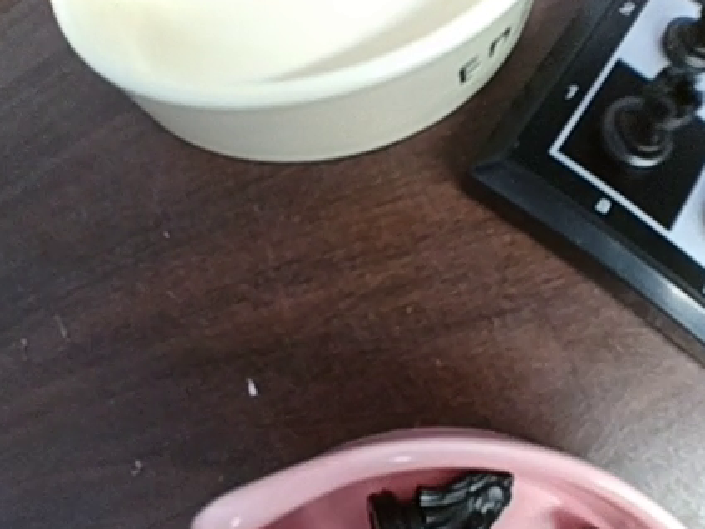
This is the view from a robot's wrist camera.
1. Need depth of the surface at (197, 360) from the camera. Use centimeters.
13.6 centimetres from the camera.
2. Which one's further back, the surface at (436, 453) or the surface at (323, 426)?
The farther one is the surface at (323, 426).
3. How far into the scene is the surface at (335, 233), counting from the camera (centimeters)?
Roughly 13.6 centimetres.
